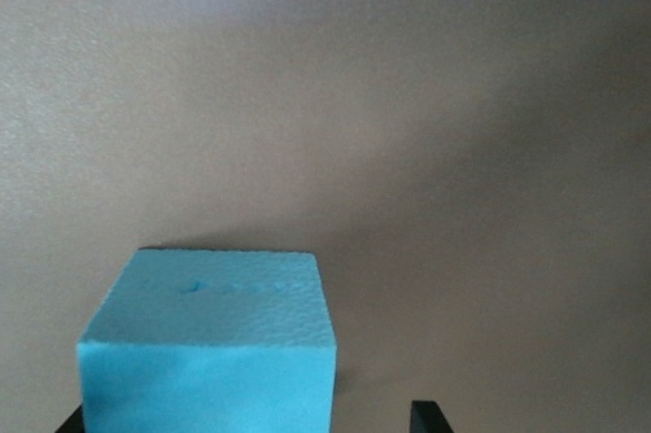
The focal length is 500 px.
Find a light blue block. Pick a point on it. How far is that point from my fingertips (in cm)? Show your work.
Where the fingertips would meet: pixel (262, 426), depth ~ 16.4 cm
Light blue block: pixel (208, 346), depth ~ 11.1 cm
Forward = object depth - fingertip depth = 11.1 - 16.4 = -5.3 cm
Right of the fingertips ~ -0.9 cm
Down from the fingertips ~ -3.8 cm
Distance = sqrt(forward**2 + right**2 + down**2) = sqrt((-5.3)**2 + (-0.9)**2 + (-3.8)**2) = 6.6 cm
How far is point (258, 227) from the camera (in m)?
0.166
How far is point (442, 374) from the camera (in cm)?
19.0
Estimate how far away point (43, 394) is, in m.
0.182
